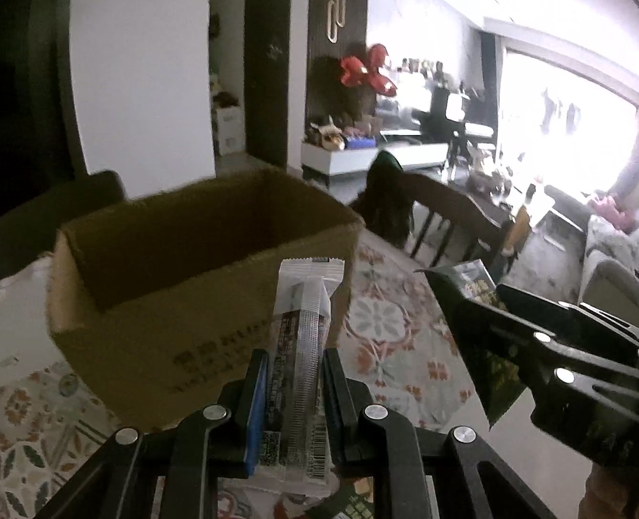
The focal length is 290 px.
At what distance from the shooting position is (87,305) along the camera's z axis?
202 millimetres

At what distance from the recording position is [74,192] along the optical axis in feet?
1.402

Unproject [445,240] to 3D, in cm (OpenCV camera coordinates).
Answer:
(26.3, -4.2, 57.2)

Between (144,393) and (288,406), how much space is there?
138 mm

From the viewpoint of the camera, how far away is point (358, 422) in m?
0.077

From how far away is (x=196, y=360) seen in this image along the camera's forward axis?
185mm

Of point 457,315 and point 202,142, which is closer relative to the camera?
point 457,315

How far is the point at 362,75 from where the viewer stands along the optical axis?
220.9cm

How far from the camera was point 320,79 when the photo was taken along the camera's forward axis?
2.190 meters

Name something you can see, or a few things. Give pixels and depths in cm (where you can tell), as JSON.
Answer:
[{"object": "cardboard box", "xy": [203, 288], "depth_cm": 15.6}, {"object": "clear snack stick", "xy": [303, 341]}]

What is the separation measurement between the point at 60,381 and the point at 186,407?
0.178 meters

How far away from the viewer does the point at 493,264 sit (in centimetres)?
49.0

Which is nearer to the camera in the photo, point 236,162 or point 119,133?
point 119,133

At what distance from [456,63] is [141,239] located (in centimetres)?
432.4

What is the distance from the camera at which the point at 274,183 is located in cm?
30.8

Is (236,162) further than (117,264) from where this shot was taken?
Yes

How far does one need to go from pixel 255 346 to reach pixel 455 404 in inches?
8.28

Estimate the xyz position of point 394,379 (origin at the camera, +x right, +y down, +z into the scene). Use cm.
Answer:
(7.9, 12.1, 27.5)
